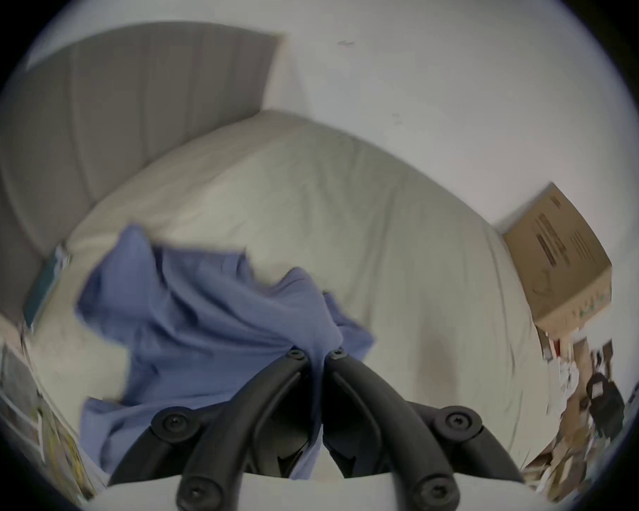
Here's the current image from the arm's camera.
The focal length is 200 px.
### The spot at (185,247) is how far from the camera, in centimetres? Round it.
Around 25 cm.

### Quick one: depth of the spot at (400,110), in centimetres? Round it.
Around 65 cm.

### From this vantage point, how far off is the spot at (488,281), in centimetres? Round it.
Around 51 cm.

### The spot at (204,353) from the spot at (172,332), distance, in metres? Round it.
Around 0.05 m.

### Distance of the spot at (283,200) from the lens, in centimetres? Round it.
Around 38 cm.

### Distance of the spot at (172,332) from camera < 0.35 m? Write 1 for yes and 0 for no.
1

